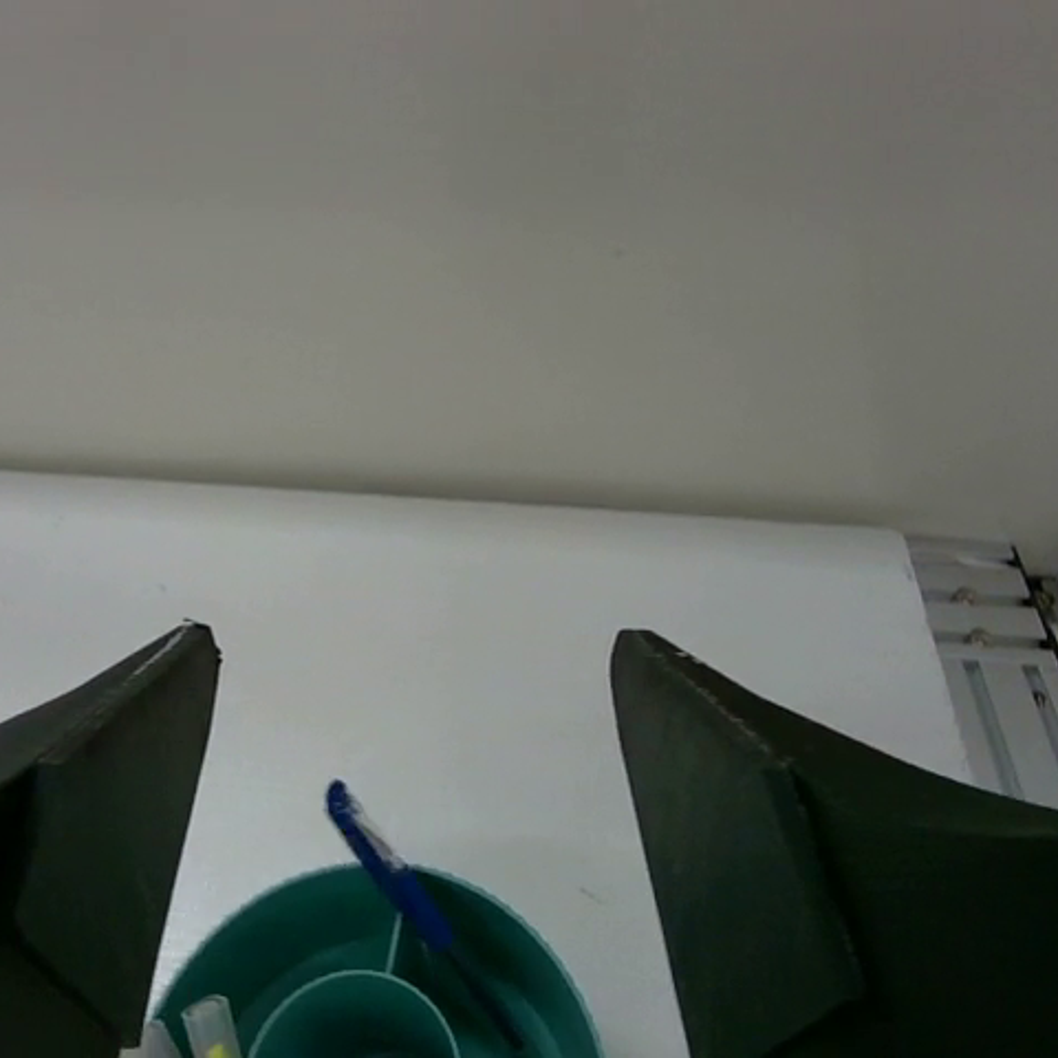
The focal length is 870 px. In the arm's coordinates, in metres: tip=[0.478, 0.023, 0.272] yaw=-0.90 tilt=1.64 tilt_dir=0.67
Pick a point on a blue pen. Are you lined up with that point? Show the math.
Blue pen: pixel (400, 882)
Going straight down, the gripper lands at: (449, 1015)
Gap right in the image ~ -0.015 m
Gap up in the image ~ 0.030 m
Image right, in the arm's axes = (cos(yaw), sin(yaw)) = (cos(-0.90), sin(-0.90)) = (0.622, -0.783)
Image up, in the arm's axes = (-sin(yaw), cos(yaw)) = (0.783, 0.622)
Move = gap right * image right + gap up * image up = -0.015 * (0.622, -0.783) + 0.030 * (0.783, 0.622) = (0.014, 0.030) m
Goal = tip + move = (0.478, 0.023) + (0.014, 0.030) = (0.492, 0.053) m
Distance to move = sqrt(0.014**2 + 0.030**2) = 0.033 m
Lined up (within 0.02 m)? 0.033 >= 0.02, so no
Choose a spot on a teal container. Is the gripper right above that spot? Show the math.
Teal container: pixel (325, 924)
Going straight down, the gripper lands at: (449, 1015)
Gap right in the image ~ -0.045 m
Gap up in the image ~ 0.028 m
Image right, in the arm's axes = (cos(yaw), sin(yaw)) = (cos(-0.90), sin(-0.90)) = (0.622, -0.783)
Image up, in the arm's axes = (-sin(yaw), cos(yaw)) = (0.783, 0.622)
Move = gap right * image right + gap up * image up = -0.045 * (0.622, -0.783) + 0.028 * (0.783, 0.622) = (-0.006, 0.053) m
Goal = tip + move = (0.478, 0.023) + (-0.006, 0.053) = (0.472, 0.076) m
Distance to move = sqrt((-0.006)**2 + 0.053**2) = 0.053 m
Lined up (within 0.02 m)? 0.053 >= 0.02, so no
